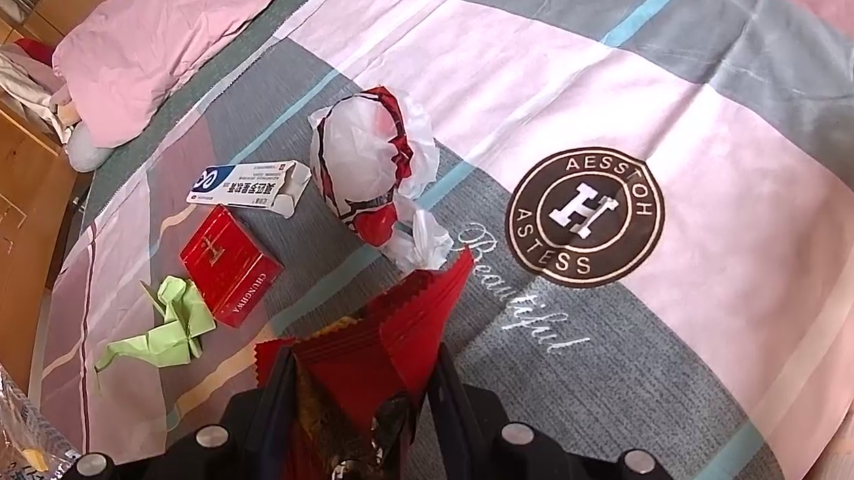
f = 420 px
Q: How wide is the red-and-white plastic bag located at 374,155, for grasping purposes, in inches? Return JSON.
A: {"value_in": 2.6}
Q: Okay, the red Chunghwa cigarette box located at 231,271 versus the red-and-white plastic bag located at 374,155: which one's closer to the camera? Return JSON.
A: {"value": "red-and-white plastic bag"}
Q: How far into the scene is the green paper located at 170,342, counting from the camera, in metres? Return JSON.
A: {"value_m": 0.259}
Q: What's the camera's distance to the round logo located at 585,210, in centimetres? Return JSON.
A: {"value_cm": 18.1}
